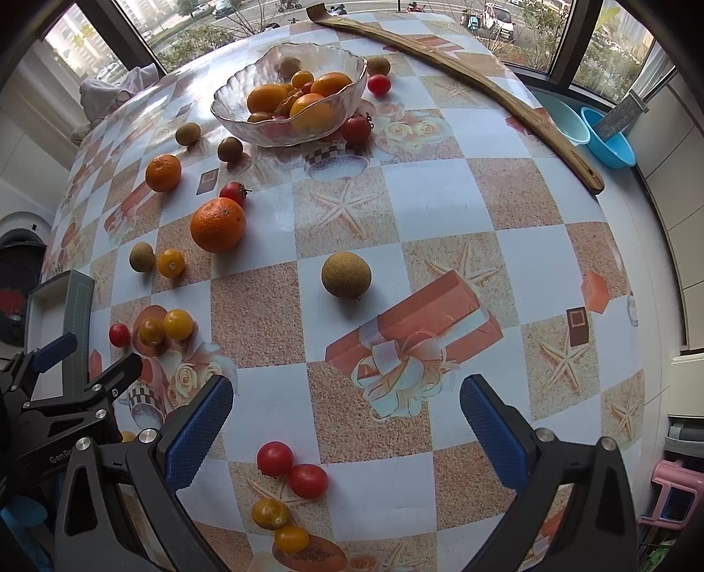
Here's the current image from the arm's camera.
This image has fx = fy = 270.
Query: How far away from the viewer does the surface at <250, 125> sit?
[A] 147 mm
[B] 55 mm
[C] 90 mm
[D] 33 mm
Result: [A] 147 mm
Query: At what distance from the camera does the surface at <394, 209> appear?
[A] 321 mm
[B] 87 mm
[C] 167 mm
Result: [C] 167 mm
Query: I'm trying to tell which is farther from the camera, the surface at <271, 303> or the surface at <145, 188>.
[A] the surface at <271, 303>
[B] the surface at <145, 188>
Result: [B] the surface at <145, 188>
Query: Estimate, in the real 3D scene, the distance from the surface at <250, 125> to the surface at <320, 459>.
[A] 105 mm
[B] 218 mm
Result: [B] 218 mm
